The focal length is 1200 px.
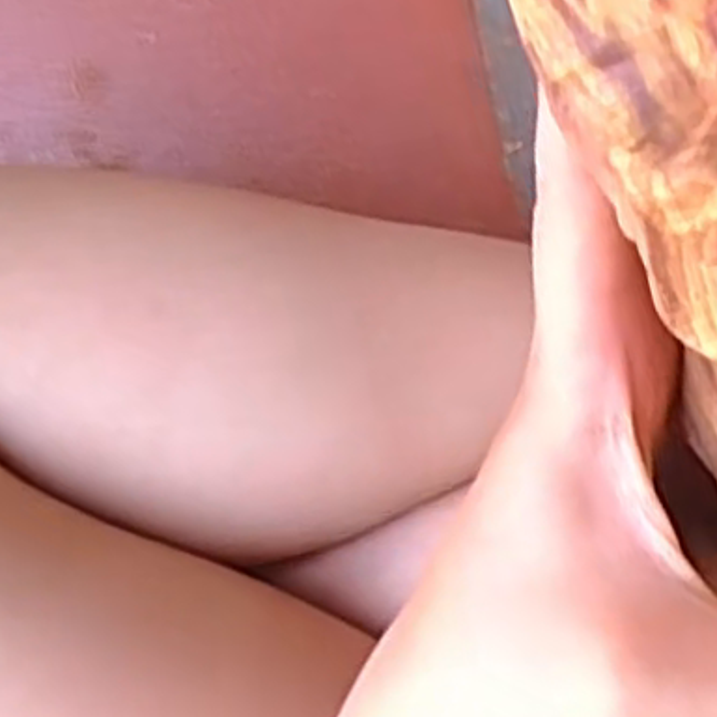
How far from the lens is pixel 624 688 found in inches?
7.47

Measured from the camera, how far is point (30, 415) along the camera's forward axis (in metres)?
0.29

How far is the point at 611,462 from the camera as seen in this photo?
20.9 centimetres

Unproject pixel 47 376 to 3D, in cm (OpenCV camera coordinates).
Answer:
(-7.5, 0.4, 29.2)

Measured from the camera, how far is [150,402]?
0.29m

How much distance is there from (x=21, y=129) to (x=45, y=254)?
0.430 feet

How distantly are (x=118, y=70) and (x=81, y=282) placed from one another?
0.454 ft

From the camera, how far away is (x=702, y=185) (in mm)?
176

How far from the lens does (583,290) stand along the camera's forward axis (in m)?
0.21

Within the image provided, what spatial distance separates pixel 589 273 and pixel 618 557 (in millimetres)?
49

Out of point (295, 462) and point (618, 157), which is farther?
point (295, 462)

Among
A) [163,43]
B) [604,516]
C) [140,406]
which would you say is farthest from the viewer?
[163,43]

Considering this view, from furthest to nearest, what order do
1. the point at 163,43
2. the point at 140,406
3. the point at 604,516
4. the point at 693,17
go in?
the point at 163,43 → the point at 140,406 → the point at 604,516 → the point at 693,17

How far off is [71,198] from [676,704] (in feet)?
0.66

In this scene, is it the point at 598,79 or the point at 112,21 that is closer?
the point at 598,79

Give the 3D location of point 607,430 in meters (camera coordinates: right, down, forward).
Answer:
(0.043, 0.012, 0.209)

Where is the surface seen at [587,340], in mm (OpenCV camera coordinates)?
(40, -3, 210)

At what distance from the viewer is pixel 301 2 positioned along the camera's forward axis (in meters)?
0.40

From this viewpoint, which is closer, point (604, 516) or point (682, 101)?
point (682, 101)

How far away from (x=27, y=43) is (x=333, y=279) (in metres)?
0.19

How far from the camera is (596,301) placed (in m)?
0.21

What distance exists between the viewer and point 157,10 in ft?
1.33

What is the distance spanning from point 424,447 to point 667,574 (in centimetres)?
10.7
